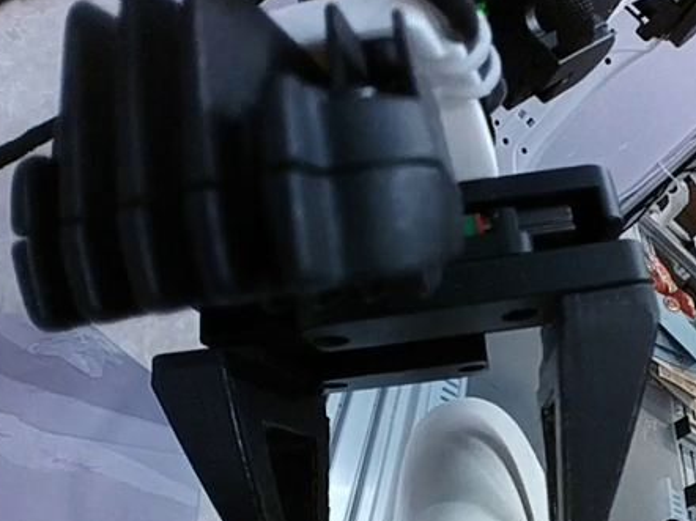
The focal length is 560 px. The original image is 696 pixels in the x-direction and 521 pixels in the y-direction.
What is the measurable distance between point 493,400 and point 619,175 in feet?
1.297

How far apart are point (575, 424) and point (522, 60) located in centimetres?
12.9

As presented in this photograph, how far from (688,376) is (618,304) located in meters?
0.777

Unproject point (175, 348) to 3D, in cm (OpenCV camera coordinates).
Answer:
(-12.8, 6.3, 39.6)

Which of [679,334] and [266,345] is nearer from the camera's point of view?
[266,345]

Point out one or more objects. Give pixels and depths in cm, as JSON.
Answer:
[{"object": "table", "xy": [43, 450], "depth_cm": 29.6}]

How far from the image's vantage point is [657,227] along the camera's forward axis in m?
1.095

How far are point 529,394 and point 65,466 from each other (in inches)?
17.99

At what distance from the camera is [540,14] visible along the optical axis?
0.156 m

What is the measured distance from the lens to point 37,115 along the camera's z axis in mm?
458

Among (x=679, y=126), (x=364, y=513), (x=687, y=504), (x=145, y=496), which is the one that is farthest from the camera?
(x=679, y=126)

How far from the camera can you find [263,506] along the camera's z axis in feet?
0.360

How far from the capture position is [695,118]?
2.050 ft

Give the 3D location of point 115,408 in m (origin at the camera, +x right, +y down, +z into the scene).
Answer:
(-0.155, 0.095, 0.338)

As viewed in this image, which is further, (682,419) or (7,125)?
(682,419)

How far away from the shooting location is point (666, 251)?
3.573 ft

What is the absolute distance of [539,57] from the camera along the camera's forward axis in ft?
0.548

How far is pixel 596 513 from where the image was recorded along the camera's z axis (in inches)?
3.45
